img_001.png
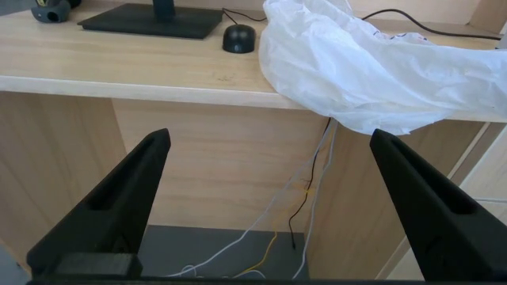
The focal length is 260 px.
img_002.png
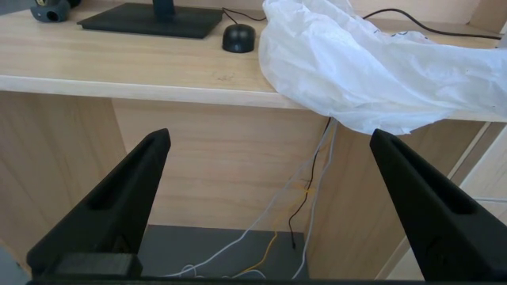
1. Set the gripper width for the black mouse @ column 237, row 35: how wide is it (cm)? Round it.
5
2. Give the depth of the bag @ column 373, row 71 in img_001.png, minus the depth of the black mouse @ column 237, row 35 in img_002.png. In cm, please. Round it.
-17
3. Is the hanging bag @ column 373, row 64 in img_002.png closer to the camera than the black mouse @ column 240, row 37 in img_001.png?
Yep.
